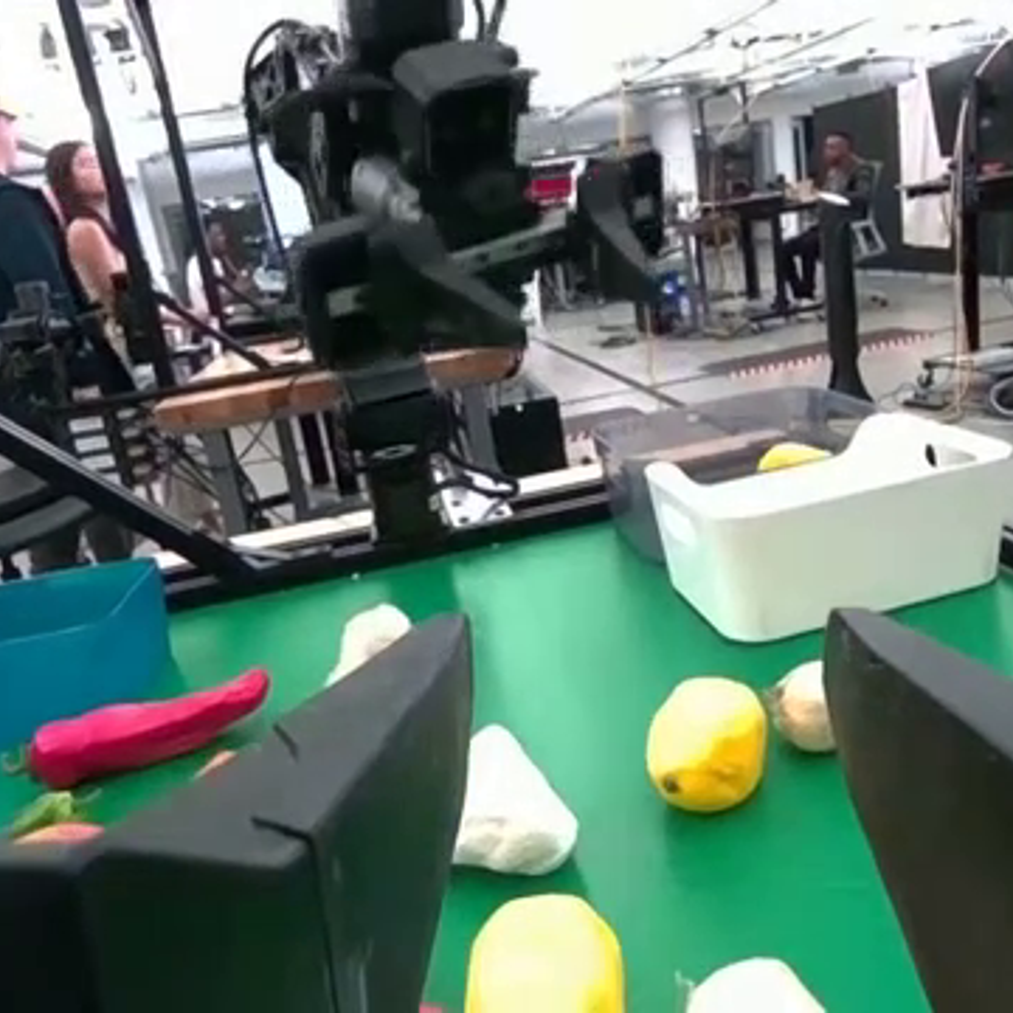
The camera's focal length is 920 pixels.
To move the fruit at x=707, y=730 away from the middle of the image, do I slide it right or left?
Right
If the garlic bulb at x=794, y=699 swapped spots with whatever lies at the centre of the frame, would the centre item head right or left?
Right
